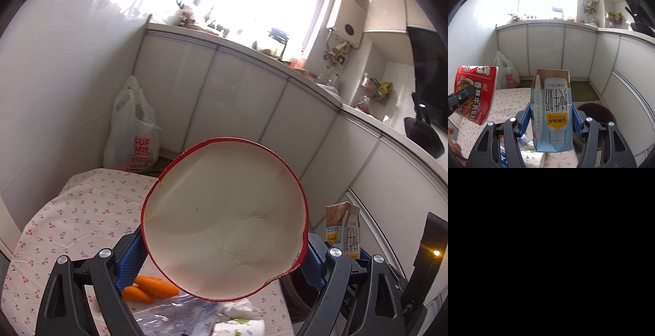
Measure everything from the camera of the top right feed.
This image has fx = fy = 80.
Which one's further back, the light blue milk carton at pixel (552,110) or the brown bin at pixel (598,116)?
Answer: the brown bin
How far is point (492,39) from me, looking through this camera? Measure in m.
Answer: 0.592 metres.
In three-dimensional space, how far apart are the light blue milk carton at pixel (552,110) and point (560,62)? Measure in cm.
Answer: Best guess: 86.8 centimetres.
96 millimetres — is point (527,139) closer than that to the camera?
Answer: no
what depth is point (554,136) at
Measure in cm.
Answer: 8.4 centimetres from the camera.
